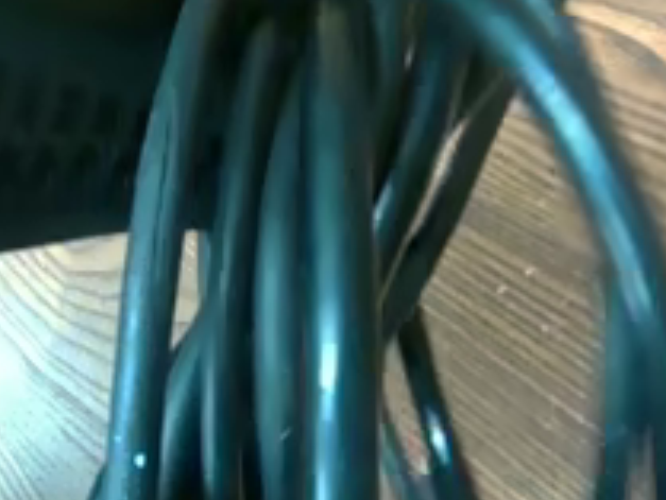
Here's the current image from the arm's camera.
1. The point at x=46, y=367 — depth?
49.0 centimetres
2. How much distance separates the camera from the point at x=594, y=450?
31.6 centimetres
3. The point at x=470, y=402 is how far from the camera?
34.4 centimetres
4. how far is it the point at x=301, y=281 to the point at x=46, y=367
42.1 centimetres
